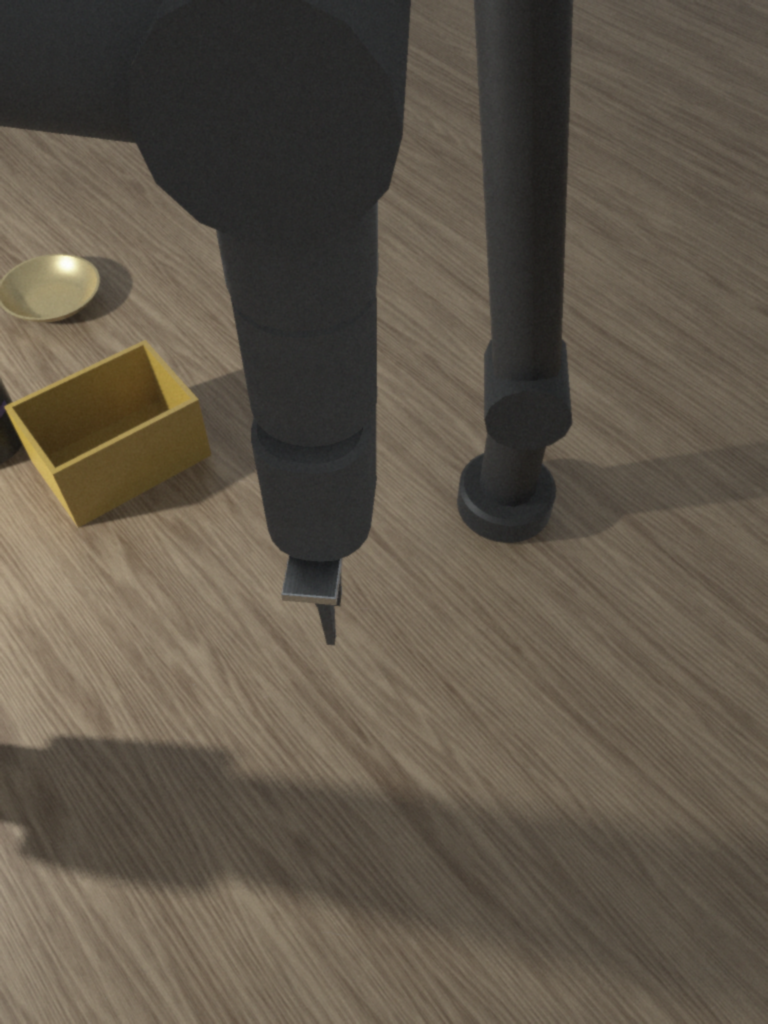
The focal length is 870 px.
Q: farther from camera: the bowl at <49, 287> than the bin at <104, 416>? Yes or no?
A: yes
Q: Tell me how far it is between the bowl at <49, 287> and the bin at <104, 416>. Roughly is fine.
A: roughly 0.24 meters
Q: Work out which of the surface at <565, 112> and the surface at <142, 426> is closer to the camera.
A: the surface at <565, 112>
Q: From the viewpoint of this shot, is the surface at <64, 483> under 0.4 meters away? Yes or no?
A: no
Q: Less than 0.6 meters between the lens and the surface at <468, 90>? Yes or no?
A: no
Q: distance camera the surface at <101, 951>
Roughly is fine.
A: roughly 0.60 meters
